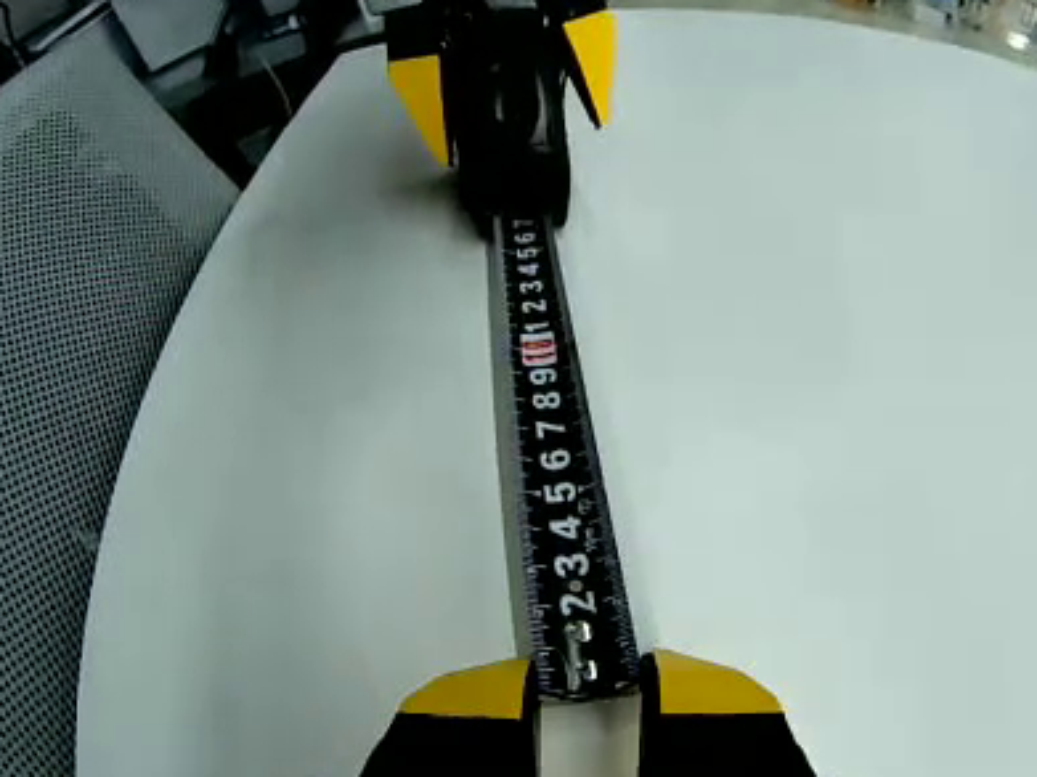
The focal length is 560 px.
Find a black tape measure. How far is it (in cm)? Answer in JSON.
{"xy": [571, 568], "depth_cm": 12.7}
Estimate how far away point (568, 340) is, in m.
0.18
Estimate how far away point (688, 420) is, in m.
0.17
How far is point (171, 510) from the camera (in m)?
0.15
